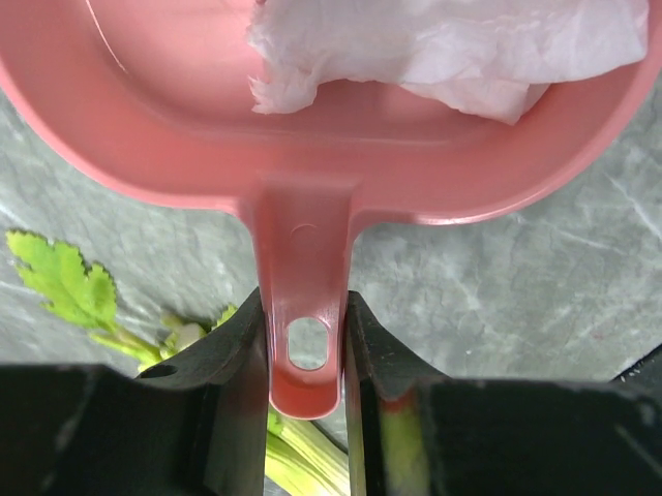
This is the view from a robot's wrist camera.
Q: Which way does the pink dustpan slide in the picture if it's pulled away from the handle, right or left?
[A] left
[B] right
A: [A]
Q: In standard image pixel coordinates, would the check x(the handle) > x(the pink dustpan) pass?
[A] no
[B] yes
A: [B]
